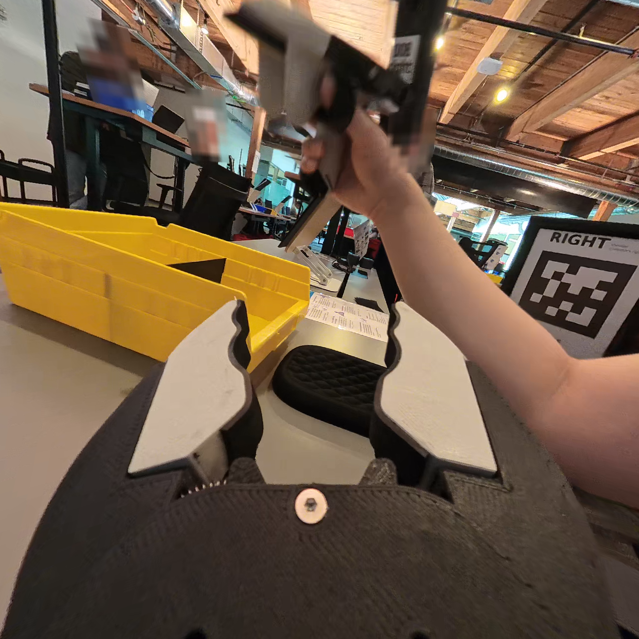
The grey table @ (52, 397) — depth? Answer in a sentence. From where the picture was taken, the grey table @ (52, 397) is about 19.7 cm away.
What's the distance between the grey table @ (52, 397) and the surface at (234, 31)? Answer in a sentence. As the crow flies, the grey table @ (52, 397) to the surface at (234, 31) is 607.0 cm.
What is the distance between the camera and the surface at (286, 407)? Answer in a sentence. From the lens, the surface at (286, 407) is about 25.7 cm away.
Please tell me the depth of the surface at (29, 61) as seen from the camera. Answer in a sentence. The z-distance from the camera to the surface at (29, 61) is 339.4 cm.
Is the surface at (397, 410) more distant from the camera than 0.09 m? no
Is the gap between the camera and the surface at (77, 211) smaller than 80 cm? yes
